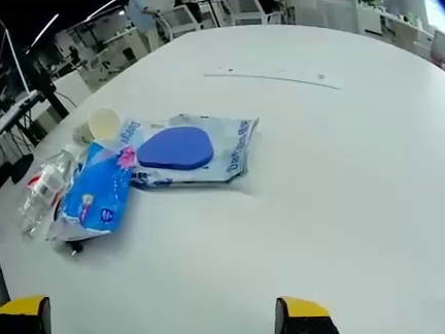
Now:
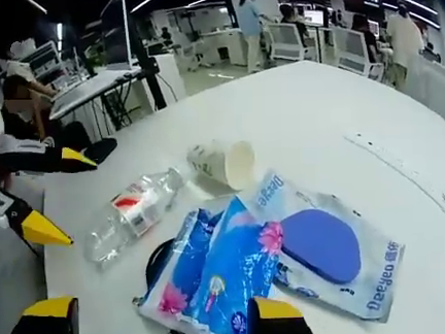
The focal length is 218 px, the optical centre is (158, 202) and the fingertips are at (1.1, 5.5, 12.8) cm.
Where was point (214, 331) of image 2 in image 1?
[89, 226]
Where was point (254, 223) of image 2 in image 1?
[113, 154]
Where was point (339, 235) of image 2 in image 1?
[189, 136]
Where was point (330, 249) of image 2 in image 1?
[181, 148]
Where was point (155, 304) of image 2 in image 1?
[54, 229]
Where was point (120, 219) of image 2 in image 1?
[31, 193]
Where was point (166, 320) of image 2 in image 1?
[61, 234]
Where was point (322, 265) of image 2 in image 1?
[175, 160]
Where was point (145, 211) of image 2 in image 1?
[47, 182]
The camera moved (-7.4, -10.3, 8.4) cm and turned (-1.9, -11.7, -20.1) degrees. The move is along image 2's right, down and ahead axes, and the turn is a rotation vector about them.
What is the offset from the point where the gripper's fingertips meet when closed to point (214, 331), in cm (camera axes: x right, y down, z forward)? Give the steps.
Match in image 1: (89, 226)
Lens distortion: too large to triangulate
Depth by eye ≈ 14.8 cm
Right of the camera ≈ 4.5 cm
Down from the camera ≈ 10.3 cm
From the fingertips = (right, down, depth) − fingertips = (4.5, 10.3, 14.8) − (1.1, 5.5, 12.8) = (3.4, 4.8, 2.0) cm
Between the fingers? no
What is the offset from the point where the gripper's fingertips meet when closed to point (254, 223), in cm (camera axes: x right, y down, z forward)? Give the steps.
Match in image 1: (113, 154)
Lens distortion: small
Corrected for the turn = (113, 154) rotated by (1.9, 11.7, 20.1) degrees = (177, 142)
Disparity in y = 142 − 223 = -81 px
Pixels from centre = 142 − 202 = -60 px
Depth = (focal length × move down − pixels from centre × move ahead) ÷ disparity = (218 × (-10.3) − (-60) × 8.4) ÷ (-81) = (-2245.4 − (-504)) ÷ (-81) = -1741.4 ÷ (-81) = 21.5 cm
Right of the camera ≈ 10.3 cm
Down from the camera ≈ 2.2 cm
From the fingertips = (right, down, depth) − fingertips = (10.3, 2.2, 21.5) − (1.1, 5.5, 12.8) = (9.2, -3.3, 8.7) cm
Between the fingers? no
